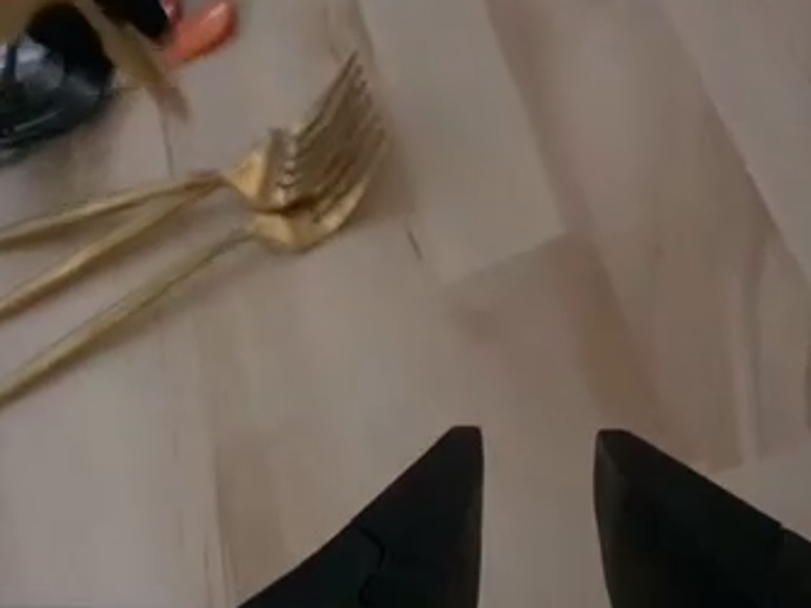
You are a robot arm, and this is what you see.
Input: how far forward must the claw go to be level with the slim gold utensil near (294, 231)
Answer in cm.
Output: 16.6 centimeters.
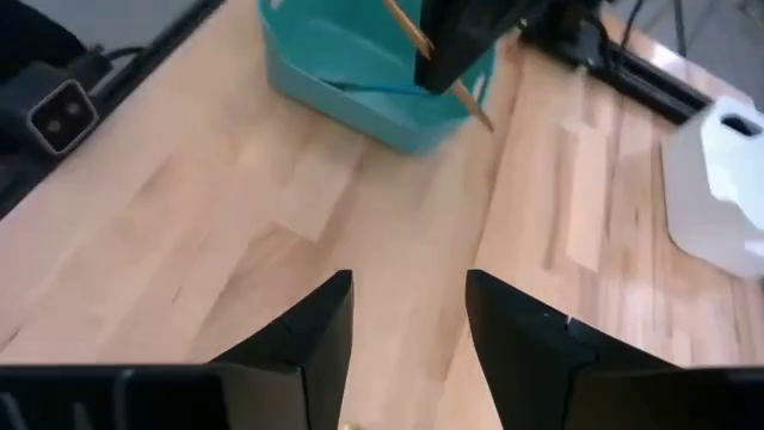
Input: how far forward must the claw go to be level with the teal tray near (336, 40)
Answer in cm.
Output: 36.3 centimeters.
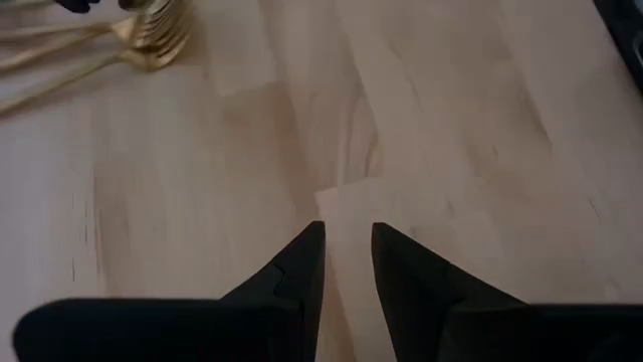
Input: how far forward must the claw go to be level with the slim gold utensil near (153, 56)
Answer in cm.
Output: 14.5 centimeters.
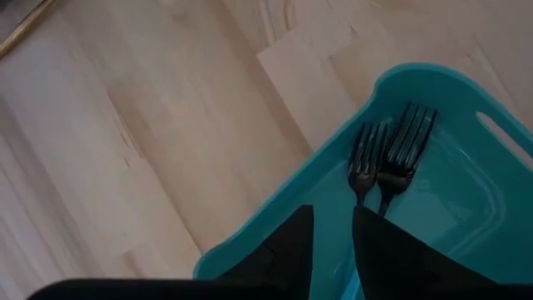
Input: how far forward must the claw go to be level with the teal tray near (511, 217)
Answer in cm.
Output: 9.5 centimeters.
